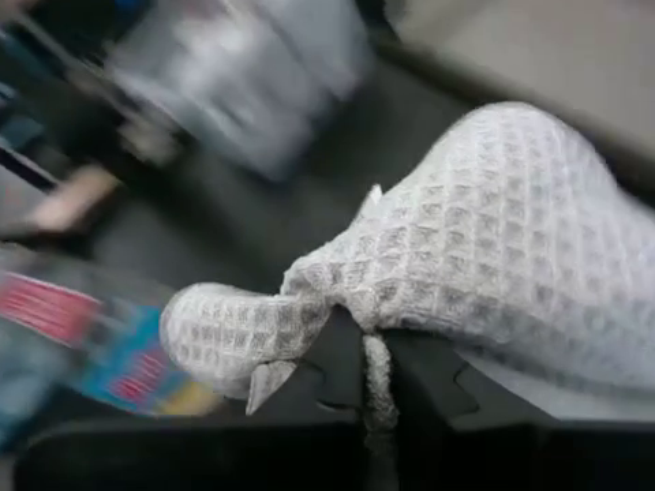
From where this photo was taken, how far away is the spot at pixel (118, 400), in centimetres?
33.8 centimetres
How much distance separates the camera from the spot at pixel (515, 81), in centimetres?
39.5 centimetres
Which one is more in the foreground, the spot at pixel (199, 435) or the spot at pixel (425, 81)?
the spot at pixel (199, 435)
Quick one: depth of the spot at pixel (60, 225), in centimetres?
66.0 centimetres
